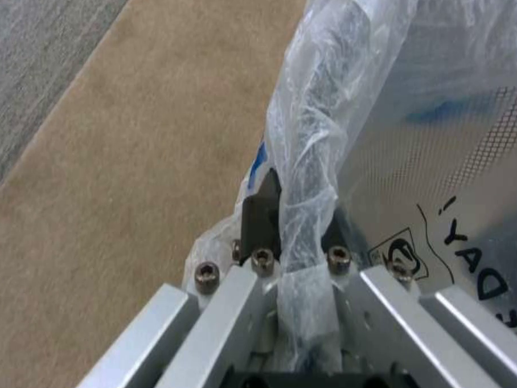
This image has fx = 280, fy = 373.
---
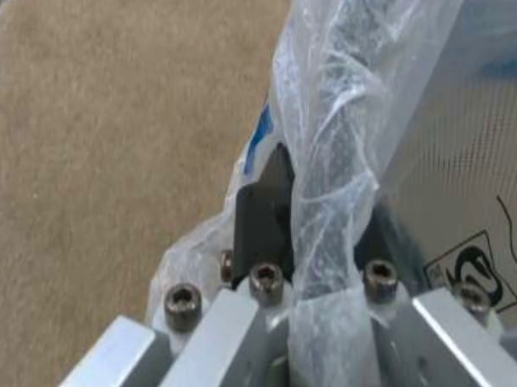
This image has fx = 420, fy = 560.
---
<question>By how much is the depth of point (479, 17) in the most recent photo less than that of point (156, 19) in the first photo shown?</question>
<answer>14.5 inches</answer>
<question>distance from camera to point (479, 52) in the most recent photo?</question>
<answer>about 7.2 inches</answer>
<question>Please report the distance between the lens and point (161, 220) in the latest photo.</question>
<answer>about 16.5 inches</answer>
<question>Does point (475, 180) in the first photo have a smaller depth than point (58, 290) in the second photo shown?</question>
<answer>yep</answer>
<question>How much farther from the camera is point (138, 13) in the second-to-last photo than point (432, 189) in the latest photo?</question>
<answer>12.7 inches</answer>
